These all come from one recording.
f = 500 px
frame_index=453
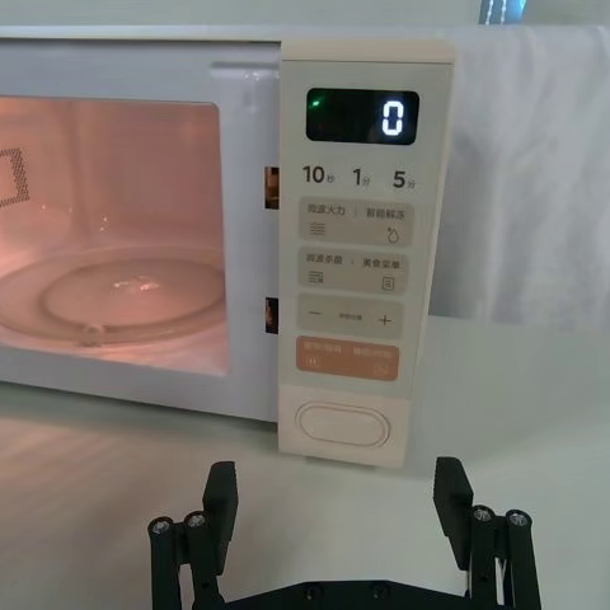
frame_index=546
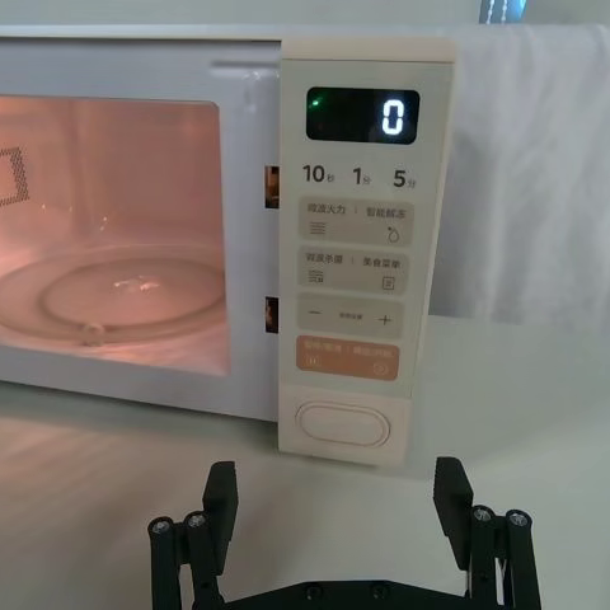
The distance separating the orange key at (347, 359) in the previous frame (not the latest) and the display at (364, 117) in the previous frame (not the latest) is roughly 12.9 cm.
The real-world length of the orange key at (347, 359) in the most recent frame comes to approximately 5.9 cm.
